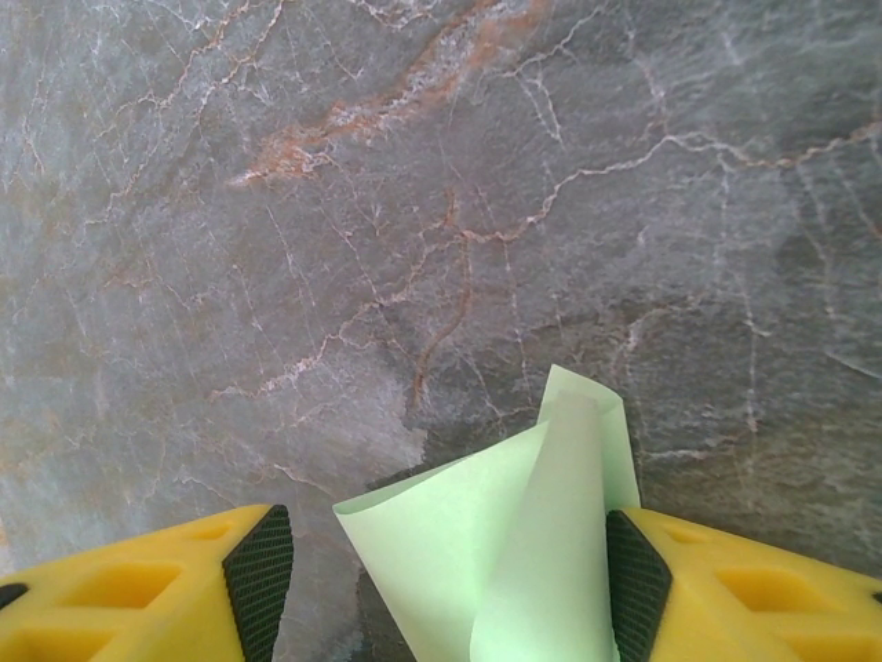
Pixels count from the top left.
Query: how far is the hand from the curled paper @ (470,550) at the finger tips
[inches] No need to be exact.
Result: 1 inch
